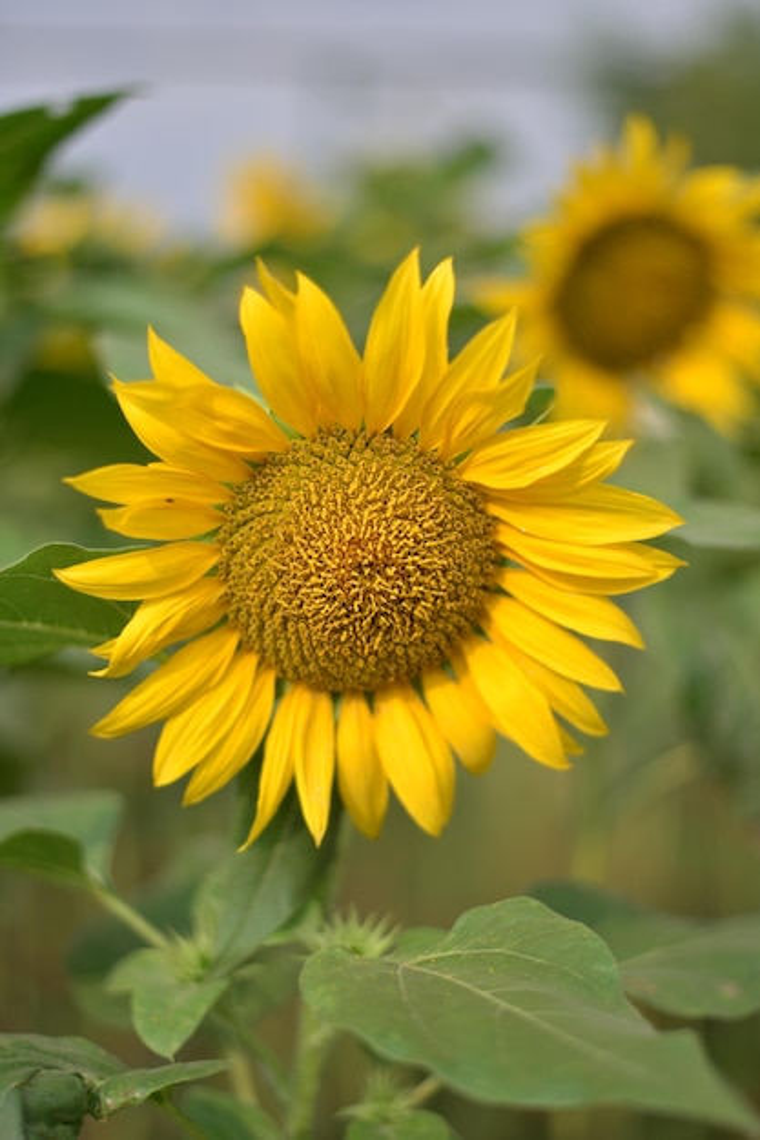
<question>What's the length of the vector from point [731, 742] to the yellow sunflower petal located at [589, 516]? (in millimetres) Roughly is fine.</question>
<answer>277 mm</answer>
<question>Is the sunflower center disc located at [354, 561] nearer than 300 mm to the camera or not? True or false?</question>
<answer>False</answer>
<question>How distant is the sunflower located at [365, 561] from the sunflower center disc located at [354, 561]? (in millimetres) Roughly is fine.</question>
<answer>3 mm</answer>
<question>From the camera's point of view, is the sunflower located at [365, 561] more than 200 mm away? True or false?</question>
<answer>True</answer>
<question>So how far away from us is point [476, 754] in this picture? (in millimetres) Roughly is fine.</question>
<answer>570 mm</answer>
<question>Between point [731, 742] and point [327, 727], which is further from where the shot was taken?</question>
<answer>Point [731, 742]</answer>
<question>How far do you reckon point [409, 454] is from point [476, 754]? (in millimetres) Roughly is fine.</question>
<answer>77 mm</answer>
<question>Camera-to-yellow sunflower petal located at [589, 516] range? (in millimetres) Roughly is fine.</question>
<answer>553 mm</answer>
